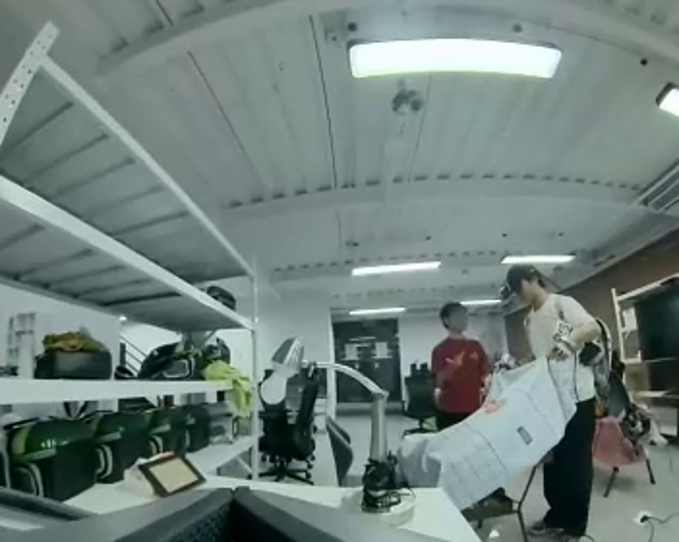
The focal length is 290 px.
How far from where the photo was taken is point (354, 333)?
5.186 metres

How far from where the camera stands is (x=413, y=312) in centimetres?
547.2

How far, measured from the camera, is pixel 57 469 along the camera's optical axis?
0.405 meters

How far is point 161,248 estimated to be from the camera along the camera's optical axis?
1558 millimetres

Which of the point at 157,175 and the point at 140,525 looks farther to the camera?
the point at 157,175

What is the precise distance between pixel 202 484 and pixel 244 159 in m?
2.484

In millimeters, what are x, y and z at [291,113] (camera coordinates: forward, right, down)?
(2111, -293, -1166)

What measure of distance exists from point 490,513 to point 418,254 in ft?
12.779

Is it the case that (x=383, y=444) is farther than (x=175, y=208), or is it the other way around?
(x=175, y=208)

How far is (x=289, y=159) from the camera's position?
2.569 metres

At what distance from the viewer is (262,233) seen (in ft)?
11.814

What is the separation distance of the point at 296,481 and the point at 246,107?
3.047 metres

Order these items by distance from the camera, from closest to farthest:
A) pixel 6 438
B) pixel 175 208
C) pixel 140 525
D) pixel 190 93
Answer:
pixel 140 525 < pixel 6 438 < pixel 175 208 < pixel 190 93

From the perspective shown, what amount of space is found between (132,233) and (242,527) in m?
1.676

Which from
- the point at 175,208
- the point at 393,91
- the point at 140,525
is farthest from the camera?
the point at 393,91

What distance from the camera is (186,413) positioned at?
1241mm

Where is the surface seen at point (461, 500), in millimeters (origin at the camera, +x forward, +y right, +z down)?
(1075, 616, 947)

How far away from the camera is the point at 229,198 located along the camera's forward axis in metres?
2.887

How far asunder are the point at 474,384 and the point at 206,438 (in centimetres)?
201.3

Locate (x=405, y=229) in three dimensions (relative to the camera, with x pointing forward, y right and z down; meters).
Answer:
(4.003, 0.849, -0.539)

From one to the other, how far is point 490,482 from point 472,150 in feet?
8.508

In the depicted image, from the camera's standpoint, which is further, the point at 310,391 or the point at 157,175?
the point at 310,391

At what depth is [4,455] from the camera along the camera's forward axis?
306mm
